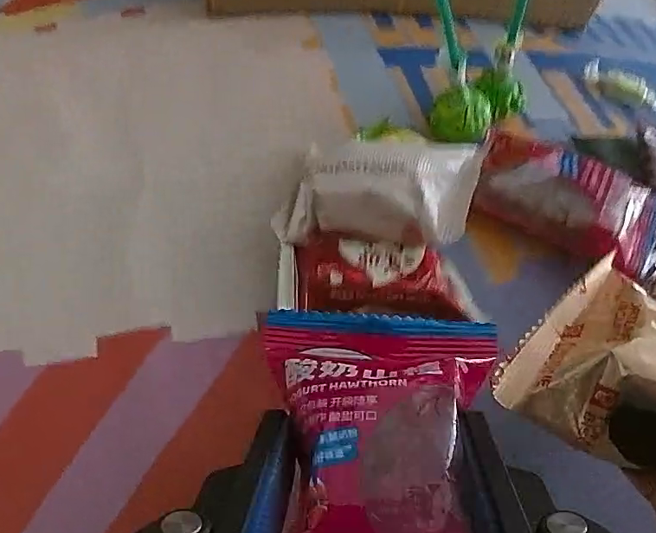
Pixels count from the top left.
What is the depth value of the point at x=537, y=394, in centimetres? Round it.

around 12 cm

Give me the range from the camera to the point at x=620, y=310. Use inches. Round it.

around 5 in

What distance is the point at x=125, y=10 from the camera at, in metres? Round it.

around 0.25 m

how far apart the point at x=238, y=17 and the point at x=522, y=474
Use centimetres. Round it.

around 25 cm

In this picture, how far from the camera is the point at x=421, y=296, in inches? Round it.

around 6 in

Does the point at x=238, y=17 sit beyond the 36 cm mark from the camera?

no

